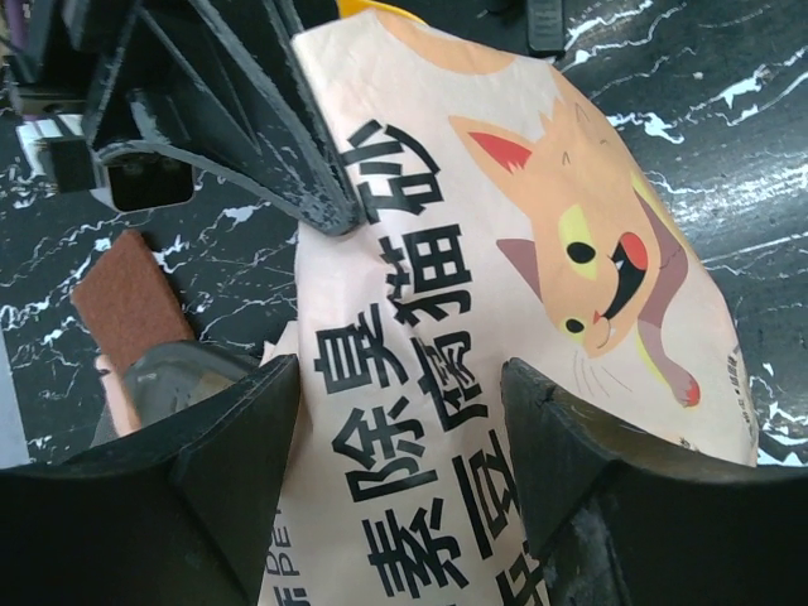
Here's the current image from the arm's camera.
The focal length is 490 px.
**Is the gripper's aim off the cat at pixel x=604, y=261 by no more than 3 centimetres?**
No

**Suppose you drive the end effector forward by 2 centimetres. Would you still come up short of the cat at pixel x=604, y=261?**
Yes

